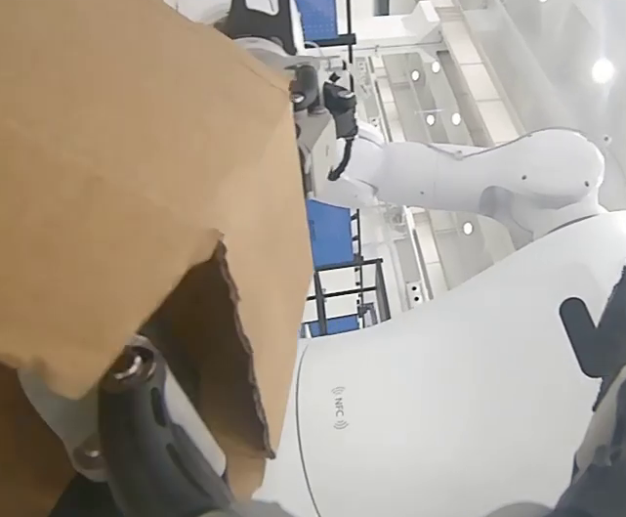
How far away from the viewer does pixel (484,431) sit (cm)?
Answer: About 37.9 centimetres from the camera.
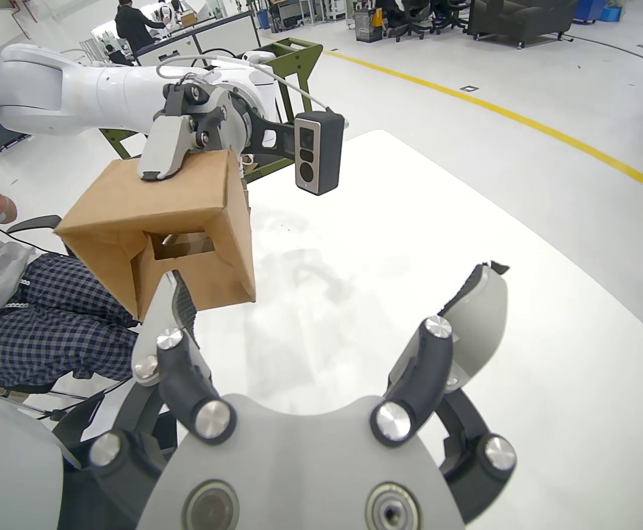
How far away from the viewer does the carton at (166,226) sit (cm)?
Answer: About 12.6 centimetres from the camera.
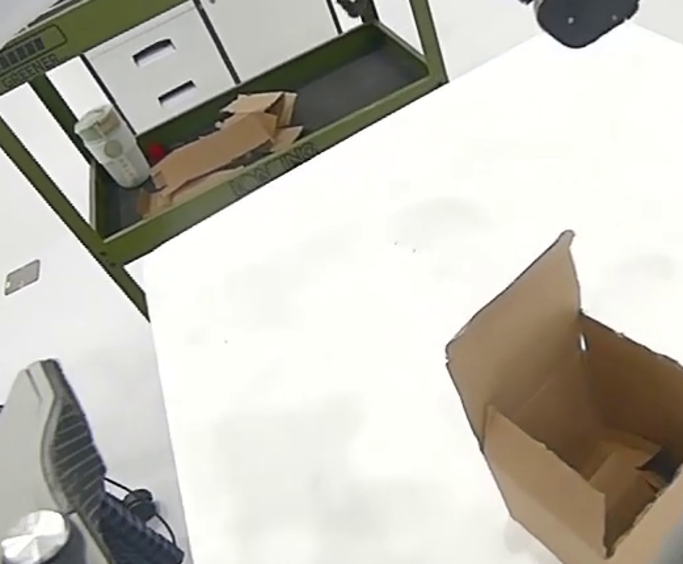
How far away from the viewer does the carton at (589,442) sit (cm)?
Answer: About 34.4 centimetres from the camera.
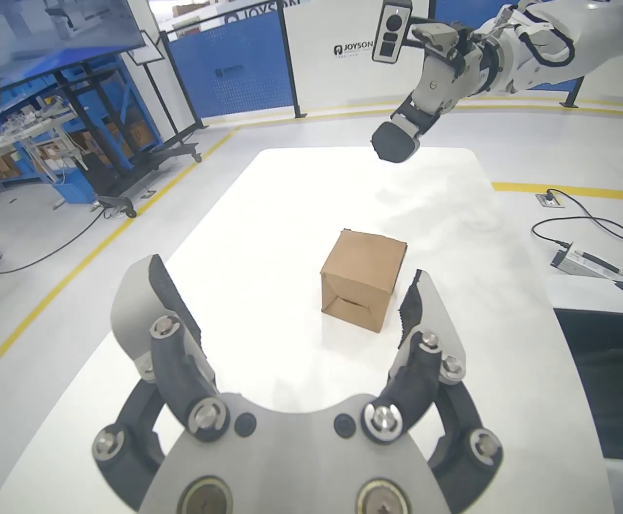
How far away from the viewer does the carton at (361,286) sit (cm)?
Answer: About 24.5 centimetres from the camera.
